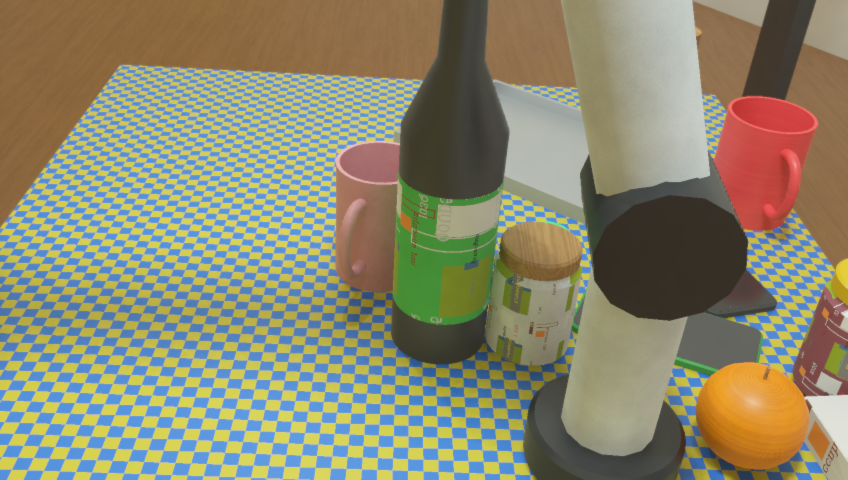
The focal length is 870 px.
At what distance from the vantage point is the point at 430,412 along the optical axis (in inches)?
24.82

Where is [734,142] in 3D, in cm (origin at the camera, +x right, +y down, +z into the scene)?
(30.0, -9.4, 83.7)

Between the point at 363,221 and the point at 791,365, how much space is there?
0.364m

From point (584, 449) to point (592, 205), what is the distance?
0.174 metres

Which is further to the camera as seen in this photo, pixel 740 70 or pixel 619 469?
pixel 740 70

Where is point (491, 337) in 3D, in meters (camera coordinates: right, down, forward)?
(0.053, 0.077, 0.680)

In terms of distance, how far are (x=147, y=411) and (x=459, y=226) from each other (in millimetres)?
257

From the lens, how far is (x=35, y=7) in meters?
3.178

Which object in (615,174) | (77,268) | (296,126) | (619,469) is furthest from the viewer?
(296,126)

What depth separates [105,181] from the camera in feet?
2.864

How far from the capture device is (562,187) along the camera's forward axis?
910 mm

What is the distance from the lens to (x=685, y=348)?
694 millimetres

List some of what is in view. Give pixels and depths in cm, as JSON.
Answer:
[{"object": "mug", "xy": [367, 214], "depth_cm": 70.4}]

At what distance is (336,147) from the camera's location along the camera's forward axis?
96.1cm

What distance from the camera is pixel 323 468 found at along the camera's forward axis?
0.581 m

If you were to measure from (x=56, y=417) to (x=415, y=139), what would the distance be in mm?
317

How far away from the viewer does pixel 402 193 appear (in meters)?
0.613

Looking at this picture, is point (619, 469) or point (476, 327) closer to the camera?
point (619, 469)
